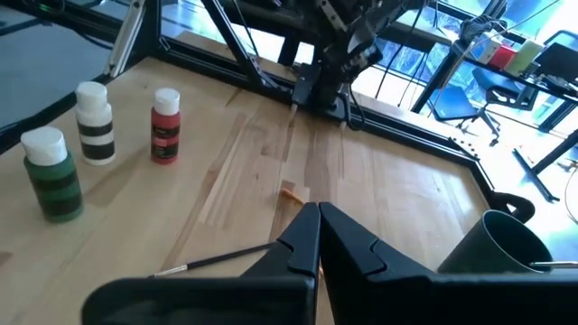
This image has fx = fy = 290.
> Compared with the right side of the image, does the left side show less or more of the cup?
Less
> A crop window starts centred on the image; to bring it closer to the red bottle @ (165, 114), should it slide left or right?
Left
> Which side of the frame, right or left, is free of the red bottle @ (165, 114)?
Right
> If this photo were cropped to just its right half, would most of the cup survive the crop?
Yes
